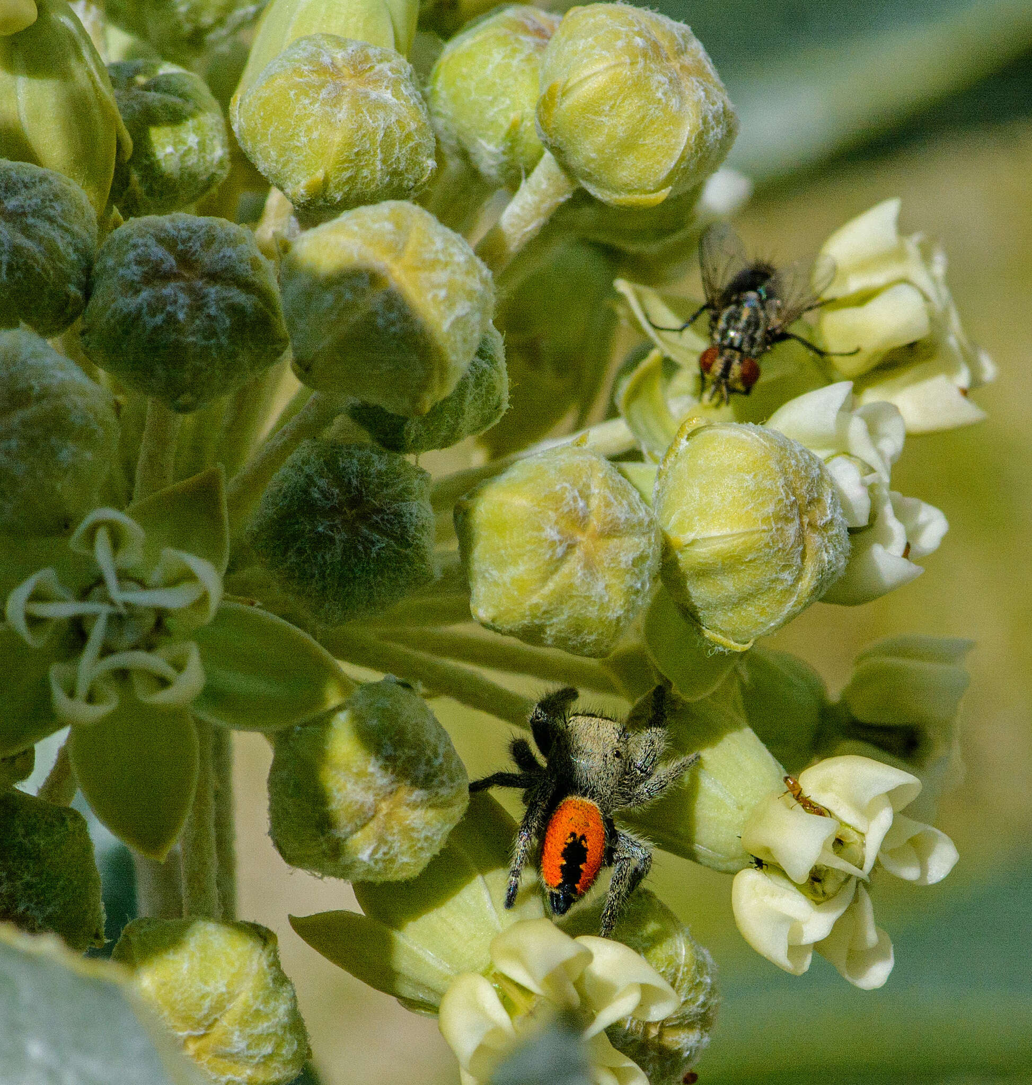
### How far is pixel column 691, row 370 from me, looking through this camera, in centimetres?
11.2 centimetres

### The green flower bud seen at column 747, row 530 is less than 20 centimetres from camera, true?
Yes

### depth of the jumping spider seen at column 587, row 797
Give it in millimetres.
95 millimetres

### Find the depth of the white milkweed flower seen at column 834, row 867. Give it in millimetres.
95 millimetres

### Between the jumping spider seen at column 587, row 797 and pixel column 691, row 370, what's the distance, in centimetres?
2.8 centimetres

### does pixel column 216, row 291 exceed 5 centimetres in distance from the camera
Yes

